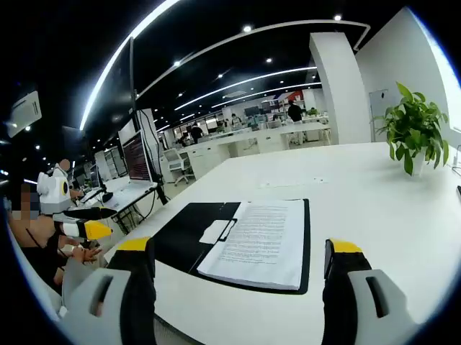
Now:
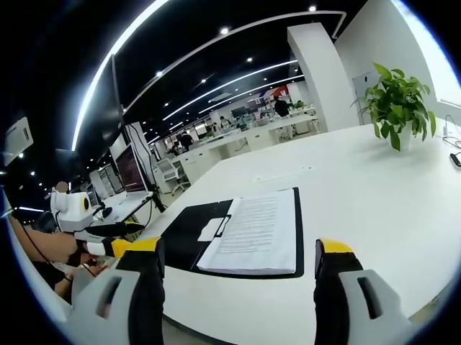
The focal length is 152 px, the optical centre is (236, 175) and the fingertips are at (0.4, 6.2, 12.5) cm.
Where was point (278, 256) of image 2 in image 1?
[283, 271]
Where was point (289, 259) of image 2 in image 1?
[295, 275]
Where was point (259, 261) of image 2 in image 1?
[263, 273]
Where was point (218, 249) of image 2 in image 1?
[221, 255]
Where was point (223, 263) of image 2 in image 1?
[225, 270]
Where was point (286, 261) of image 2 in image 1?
[291, 278]
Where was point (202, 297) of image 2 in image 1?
[200, 304]
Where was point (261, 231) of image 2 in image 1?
[267, 242]
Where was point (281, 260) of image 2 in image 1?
[286, 275]
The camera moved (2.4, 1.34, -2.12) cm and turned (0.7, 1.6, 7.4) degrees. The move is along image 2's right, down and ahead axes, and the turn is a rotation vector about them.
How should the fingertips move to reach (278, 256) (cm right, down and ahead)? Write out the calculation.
Same point in image 1: (283, 271)
Lens distortion: too large to triangulate
Estimated depth ≈ 25.3 cm
Right of the camera ≈ 7.9 cm
Down from the camera ≈ 15.5 cm
From the fingertips = (right, down, depth) − fingertips = (7.9, 15.5, 25.3) − (0.4, 6.2, 12.5) = (7.5, 9.3, 12.8) cm
Would closing now pinch that exact spot? no
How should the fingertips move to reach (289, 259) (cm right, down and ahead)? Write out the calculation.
Same point in image 1: (295, 275)
Lens distortion: too large to triangulate
Estimated depth ≈ 23.8 cm
Right of the camera ≈ 9.8 cm
Down from the camera ≈ 15.4 cm
From the fingertips = (right, down, depth) − fingertips = (9.8, 15.4, 23.8) − (0.4, 6.2, 12.5) = (9.4, 9.2, 11.3) cm
Would closing now pinch that exact spot? no
